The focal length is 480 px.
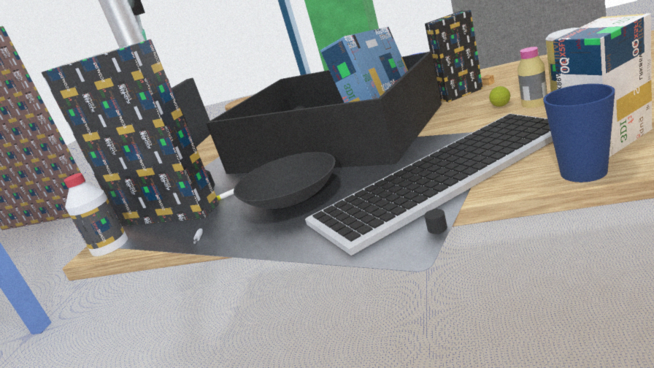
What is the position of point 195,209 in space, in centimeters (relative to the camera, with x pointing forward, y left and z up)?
(86.1, 23.4, -4.5)

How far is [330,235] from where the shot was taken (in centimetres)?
65.7

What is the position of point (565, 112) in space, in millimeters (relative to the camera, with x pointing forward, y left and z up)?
(586, -290, 86)

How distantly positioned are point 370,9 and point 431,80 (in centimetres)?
145.1

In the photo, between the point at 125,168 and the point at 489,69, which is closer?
the point at 125,168

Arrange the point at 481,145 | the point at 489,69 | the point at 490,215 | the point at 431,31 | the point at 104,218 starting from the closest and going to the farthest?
the point at 490,215
the point at 481,145
the point at 104,218
the point at 431,31
the point at 489,69

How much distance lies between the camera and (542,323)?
1.367 metres

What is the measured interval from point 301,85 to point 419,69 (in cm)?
35.0

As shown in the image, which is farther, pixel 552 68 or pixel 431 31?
pixel 431 31

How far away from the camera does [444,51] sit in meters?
1.033

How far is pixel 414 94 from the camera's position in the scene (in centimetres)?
93.0

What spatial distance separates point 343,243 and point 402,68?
1.707 ft

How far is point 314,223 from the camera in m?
0.699

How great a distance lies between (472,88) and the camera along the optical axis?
1.084 meters

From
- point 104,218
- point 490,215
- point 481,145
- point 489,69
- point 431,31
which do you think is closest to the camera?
point 490,215

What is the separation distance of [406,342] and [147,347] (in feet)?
3.192

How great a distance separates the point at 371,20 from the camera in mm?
2318

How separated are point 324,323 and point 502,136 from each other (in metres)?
1.047

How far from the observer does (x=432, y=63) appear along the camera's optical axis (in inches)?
40.46

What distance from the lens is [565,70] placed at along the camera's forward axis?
65.6 centimetres

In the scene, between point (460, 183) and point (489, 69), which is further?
point (489, 69)

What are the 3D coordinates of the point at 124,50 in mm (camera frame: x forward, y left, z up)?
(750, 315, 208)

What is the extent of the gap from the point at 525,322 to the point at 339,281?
68.1 cm
